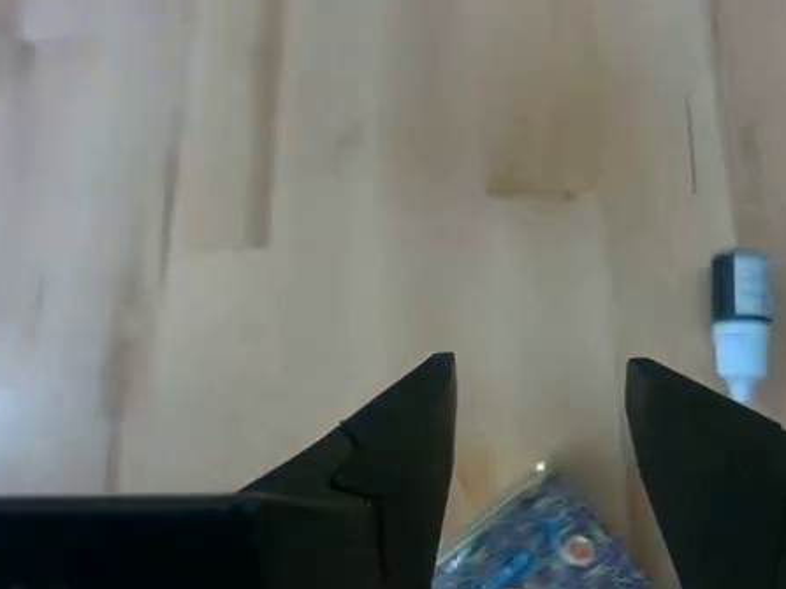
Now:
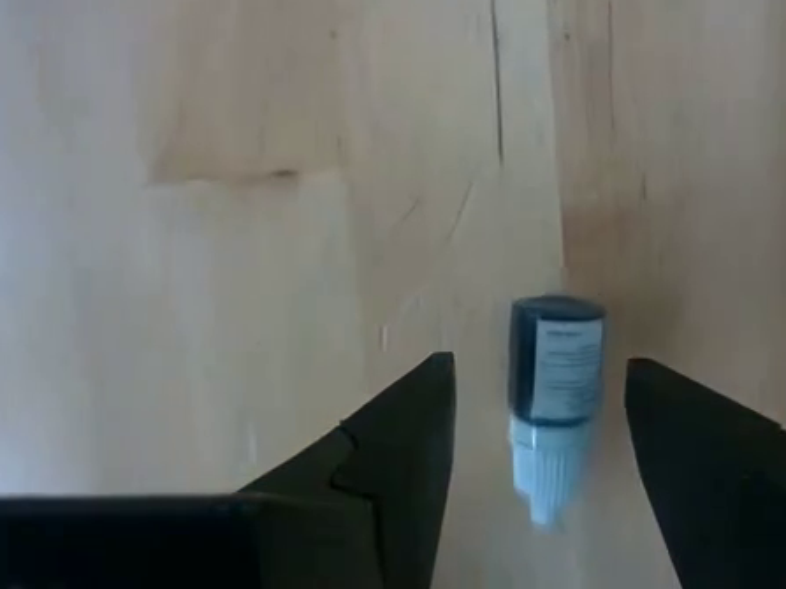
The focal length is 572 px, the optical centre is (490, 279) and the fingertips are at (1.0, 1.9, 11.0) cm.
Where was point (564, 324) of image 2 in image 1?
[751, 256]
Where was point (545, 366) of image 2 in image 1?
[742, 281]
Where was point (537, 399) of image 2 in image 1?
[738, 302]
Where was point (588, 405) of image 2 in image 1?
[769, 308]
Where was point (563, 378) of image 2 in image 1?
[753, 289]
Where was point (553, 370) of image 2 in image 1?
[746, 283]
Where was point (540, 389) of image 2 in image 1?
[739, 295]
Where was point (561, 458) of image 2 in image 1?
[757, 342]
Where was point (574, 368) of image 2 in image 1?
[759, 282]
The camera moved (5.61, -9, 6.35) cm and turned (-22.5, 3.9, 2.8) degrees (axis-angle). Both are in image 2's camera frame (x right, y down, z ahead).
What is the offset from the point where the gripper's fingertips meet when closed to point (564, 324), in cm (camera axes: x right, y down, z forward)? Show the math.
In image 1: (751, 256)
Lens distortion: small
Without the rotation = (751, 256) rotated by (22.5, -3.9, -2.8) degrees = (722, 6)
Disparity in y = 6 - 324 = -318 px
Pixels from centre = 6 - 279 = -273 px
Depth = (focal length * move down - pixels from centre * move ahead) / disparity = (572 * (-9) - (-273) * 6.35) / (-318) = (-5148 - (-1733.55)) / (-318) = -3414.45 / (-318) = 10.7 cm
Right of the camera = (x - centre x) * depth / focal length = (564 - 490) * 10.7 / 572 = 1.4 cm
Down from the camera = (y - centre y) * depth / focal length = (324 - 279) * 10.7 / 572 = 0.8 cm
Offset = (right, down, depth) - fingertips = (1.4, 0.8, 10.7) - (1.0, 1.9, 11.0) = (0.4, -1.1, -0.3) cm
Would closing now pinch that exact spot? maybe
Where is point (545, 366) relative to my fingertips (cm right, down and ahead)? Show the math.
In image 1: (742, 281)
Lens distortion: small
Without the rotation = (742, 281) rotated by (22.5, -3.9, -2.8) degrees = (709, 35)
Disparity in y = 35 - 366 = -331 px
Pixels from centre = 35 - 279 = -244 px
Depth = (focal length * move down - pixels from centre * move ahead) / disparity = (572 * (-9) - (-244) * 6.35) / (-331) = (-5148 - (-1549.4)) / (-331) = -3598.6 / (-331) = 10.9 cm
Right of the camera = (x - centre x) * depth / focal length = (545 - 490) * 10.9 / 572 = 1.0 cm
Down from the camera = (y - centre y) * depth / focal length = (366 - 279) * 10.9 / 572 = 1.7 cm
Offset = (right, down, depth) - fingertips = (1.0, 1.7, 10.9) - (1.0, 1.9, 11.0) = (0.0, -0.2, -0.1) cm
Would closing now pinch that exact spot? yes
